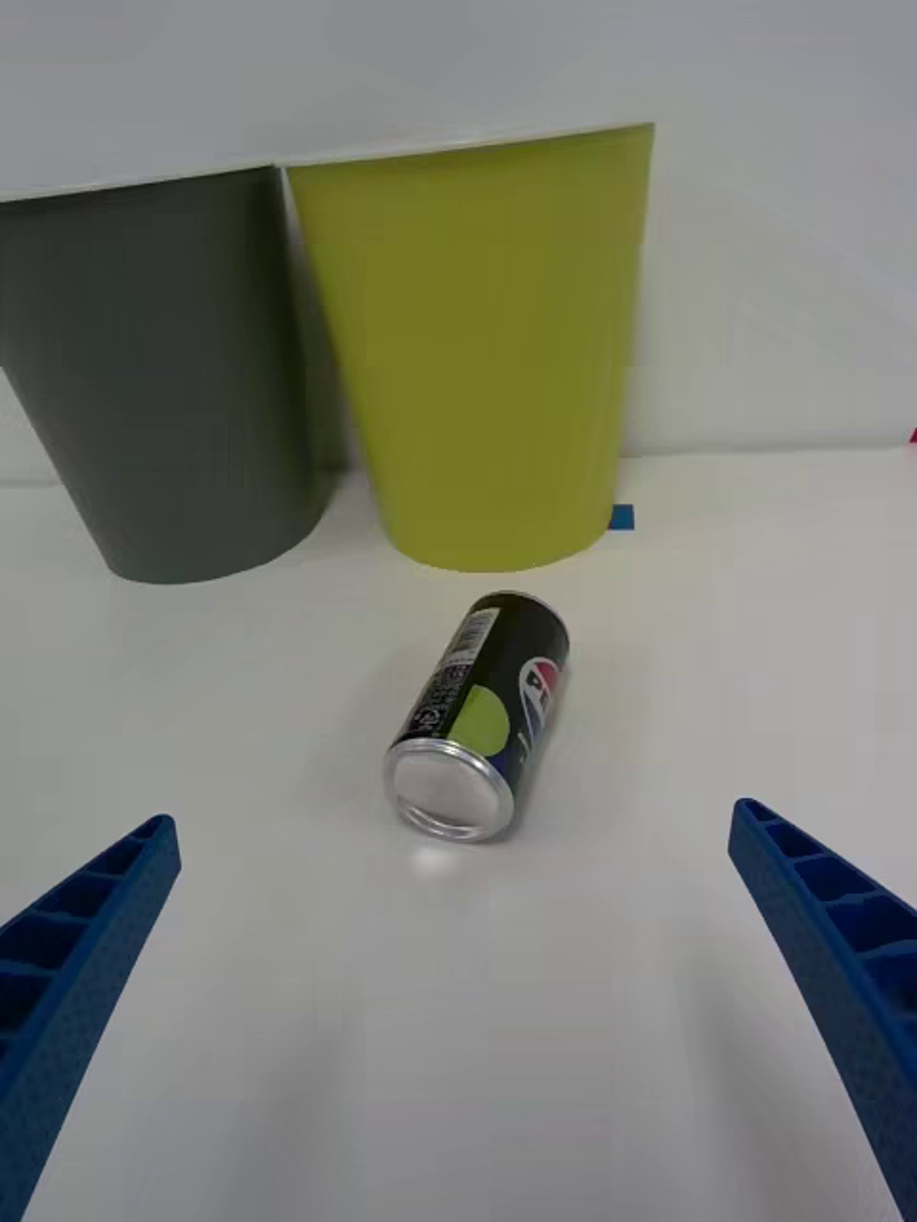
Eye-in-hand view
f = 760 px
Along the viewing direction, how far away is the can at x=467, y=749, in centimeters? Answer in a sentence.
The range from the camera to the can at x=467, y=749 is 27.0 centimeters.
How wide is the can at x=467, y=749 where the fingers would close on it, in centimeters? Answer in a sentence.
For the can at x=467, y=749, the width is 4.9 centimeters.
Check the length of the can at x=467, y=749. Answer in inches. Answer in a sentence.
From one end to the other, the can at x=467, y=749 is roughly 4.5 inches.
